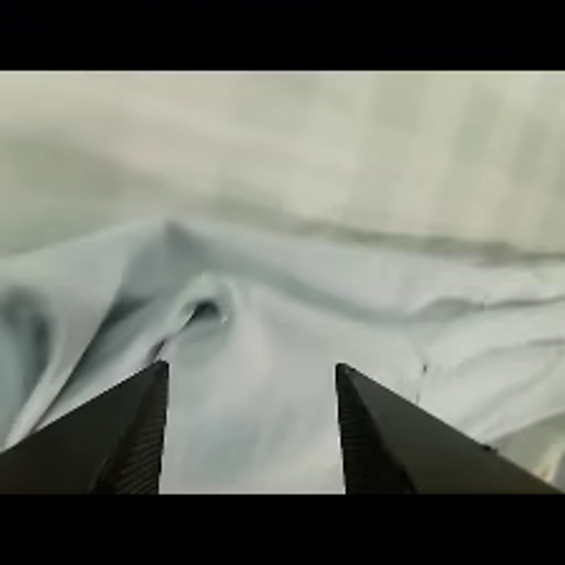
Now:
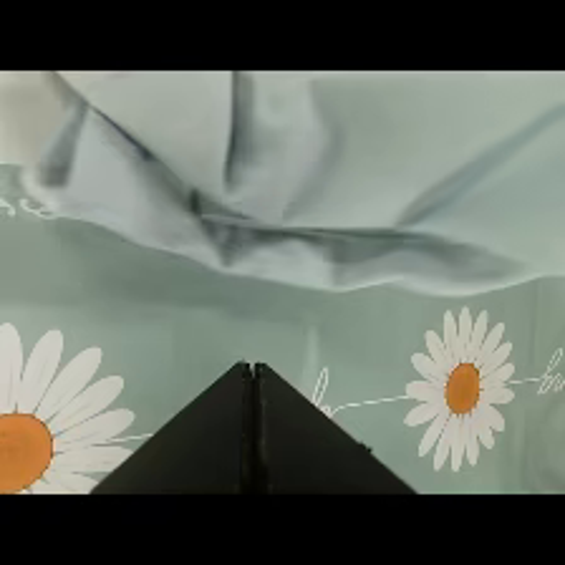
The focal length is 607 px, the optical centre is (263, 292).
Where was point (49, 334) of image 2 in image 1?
out of view
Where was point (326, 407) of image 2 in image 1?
out of view
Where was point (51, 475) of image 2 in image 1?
out of view
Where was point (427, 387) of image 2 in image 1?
out of view
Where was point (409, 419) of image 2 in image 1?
out of view
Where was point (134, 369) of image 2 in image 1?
out of view
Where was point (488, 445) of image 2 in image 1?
out of view
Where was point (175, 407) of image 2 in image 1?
out of view
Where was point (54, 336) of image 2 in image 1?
out of view
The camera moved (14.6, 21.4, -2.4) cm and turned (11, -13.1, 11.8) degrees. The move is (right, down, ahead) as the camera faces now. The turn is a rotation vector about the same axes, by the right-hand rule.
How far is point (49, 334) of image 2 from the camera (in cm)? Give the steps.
Match in image 1: out of view, so can't triangulate
Depth by eye ≈ 28.5 cm
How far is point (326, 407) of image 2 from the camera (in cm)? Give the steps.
Match in image 1: out of view, so can't triangulate
Depth by eye ≈ 37.7 cm
